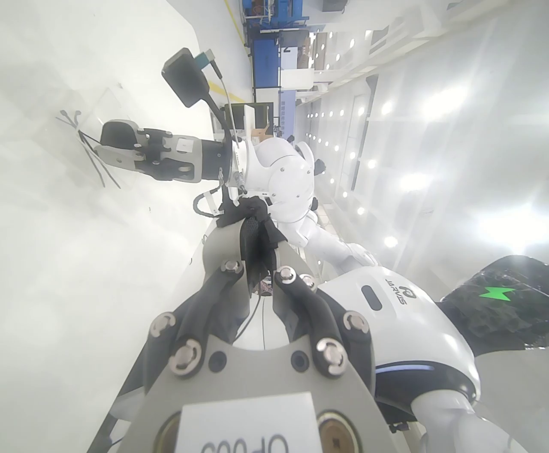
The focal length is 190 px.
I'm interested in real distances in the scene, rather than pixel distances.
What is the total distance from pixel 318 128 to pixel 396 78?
2.340m

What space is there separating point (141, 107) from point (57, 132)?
18.3 centimetres

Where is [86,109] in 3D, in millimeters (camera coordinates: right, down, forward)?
(-240, -157, 259)

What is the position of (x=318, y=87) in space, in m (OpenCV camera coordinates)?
(1.680, -4.271, 5.946)

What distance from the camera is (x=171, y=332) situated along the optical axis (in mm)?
71

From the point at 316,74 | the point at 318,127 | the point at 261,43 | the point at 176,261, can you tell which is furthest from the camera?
the point at 318,127

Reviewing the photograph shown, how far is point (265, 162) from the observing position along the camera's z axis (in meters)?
0.284

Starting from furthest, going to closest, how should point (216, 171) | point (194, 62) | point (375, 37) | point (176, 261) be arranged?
point (375, 37)
point (176, 261)
point (216, 171)
point (194, 62)

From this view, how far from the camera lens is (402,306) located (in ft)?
1.352

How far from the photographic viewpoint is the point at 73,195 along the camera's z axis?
241mm

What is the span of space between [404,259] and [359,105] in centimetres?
442.8

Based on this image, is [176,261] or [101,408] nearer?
[101,408]

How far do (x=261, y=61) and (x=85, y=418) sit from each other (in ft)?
22.788

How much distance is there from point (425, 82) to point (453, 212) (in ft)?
8.935

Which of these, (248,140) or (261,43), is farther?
(261,43)

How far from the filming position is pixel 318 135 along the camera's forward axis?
6.520m

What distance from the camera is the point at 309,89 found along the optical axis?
5.908 m

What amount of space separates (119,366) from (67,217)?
24.9 cm

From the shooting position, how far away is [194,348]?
6.2 cm

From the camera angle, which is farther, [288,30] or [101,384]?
[288,30]

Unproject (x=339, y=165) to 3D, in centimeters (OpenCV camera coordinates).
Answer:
(253.6, -200.5, 645.6)

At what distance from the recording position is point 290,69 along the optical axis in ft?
17.893

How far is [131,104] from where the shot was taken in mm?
338
